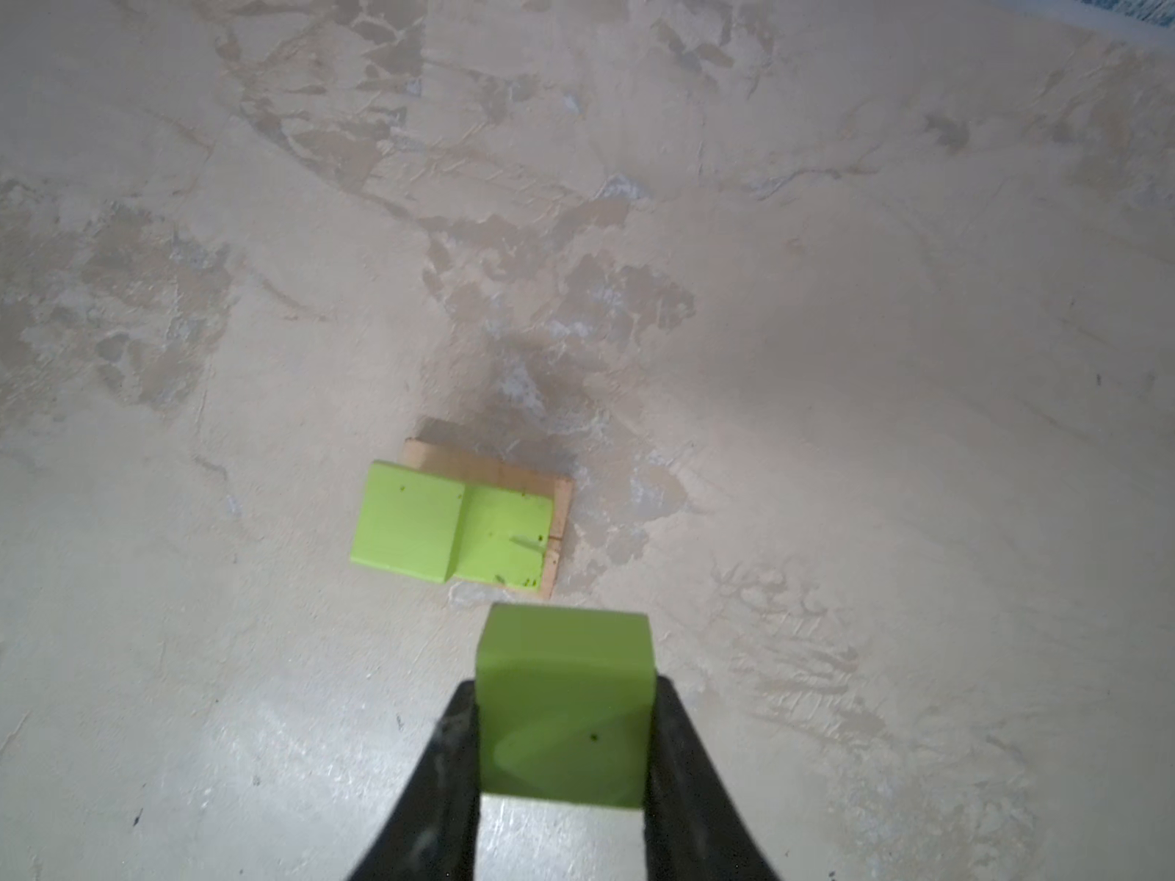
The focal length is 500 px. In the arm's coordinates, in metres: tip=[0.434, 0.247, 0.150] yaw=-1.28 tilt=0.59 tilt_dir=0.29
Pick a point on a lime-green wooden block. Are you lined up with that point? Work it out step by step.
Lime-green wooden block: pixel (565, 665)
Spot straight below the gripper: (554, 718)
Gap right in the picture ≈ 0.002 m
Gap up in the picture ≈ 0.012 m
Picture right, in the arm's axes = (cos(yaw), sin(yaw)) = (cos(-1.28), sin(-1.28)) = (0.287, -0.958)
Picture up, in the arm's axes = (-sin(yaw), cos(yaw)) = (0.958, 0.287)
Move = gap right × picture right + gap up × picture up = 0.002 × (0.287, -0.958) + 0.012 × (0.958, 0.287) = (0.012, 0.002) m
Target = tip + move = (0.434, 0.247) + (0.012, 0.002) = (0.446, 0.249) m
Distance to move = √(0.012² + 0.002²) = 0.012 m
Lined up (within 0.02 m)? 0.012 < 0.02, so yes
